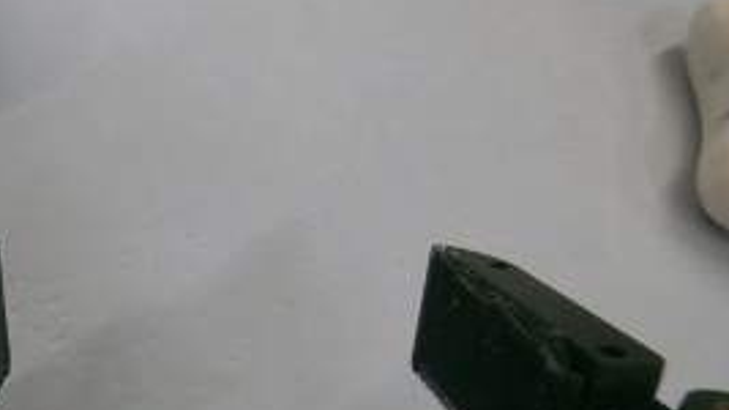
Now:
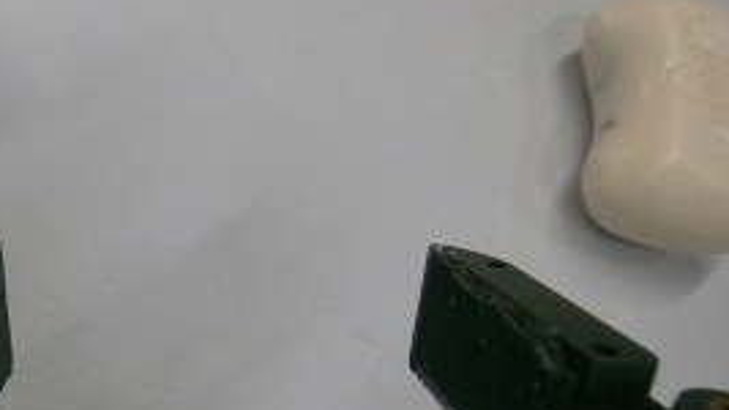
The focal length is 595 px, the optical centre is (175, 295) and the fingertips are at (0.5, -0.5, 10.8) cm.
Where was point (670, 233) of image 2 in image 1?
out of view
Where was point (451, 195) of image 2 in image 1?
[555, 180]
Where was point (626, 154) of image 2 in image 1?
out of view
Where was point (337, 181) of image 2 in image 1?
[432, 155]
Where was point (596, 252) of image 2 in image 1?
[709, 250]
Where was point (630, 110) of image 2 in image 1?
out of view
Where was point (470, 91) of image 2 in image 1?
[569, 75]
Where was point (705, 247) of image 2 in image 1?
out of view
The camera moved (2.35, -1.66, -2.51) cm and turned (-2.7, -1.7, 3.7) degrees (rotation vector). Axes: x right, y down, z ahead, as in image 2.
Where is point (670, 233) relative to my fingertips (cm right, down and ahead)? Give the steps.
Match in image 1: out of view, so can't triangulate
Estimated depth ≈ 17.3 cm
Right of the camera ≈ 14.6 cm
Down from the camera ≈ -1.8 cm
From the fingertips = (right, down, depth) − fingertips = (14.6, -1.8, 17.3) − (0.5, -0.5, 10.8) = (14.1, -1.3, 6.5) cm
Between the fingers? no
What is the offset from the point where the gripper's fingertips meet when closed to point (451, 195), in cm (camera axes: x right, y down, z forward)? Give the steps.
Match in image 1: (555, 180)
Lens distortion: small
Corrected for the turn = (555, 180) rotated by (2.7, 1.7, -3.7) degrees = (575, 122)
Parallax in x = 575 − 451 = 124 px
Pixels from centre = 575 − 175 = 400 px
Depth = (focal length × move right − pixels from centre × move ahead) / parallax = (595 × 2.35 − 400 × (-2.51)) / 124 = (1398.25 − (-1004)) / 124 = 2402.25 / 124 = 19.4 cm
Right of the camera = (x − centre x) × depth / focal length = (451 − 175) × 19.4 / 595 = 9.0 cm
Down from the camera = (y − centre y) × depth / focal length = (195 − 295) × 19.4 / 595 = -3.3 cm
From the fingertips = (right, down, depth) − fingertips = (9.0, -3.3, 19.4) − (0.5, -0.5, 10.8) = (8.5, -2.8, 8.6) cm
Between the fingers? no
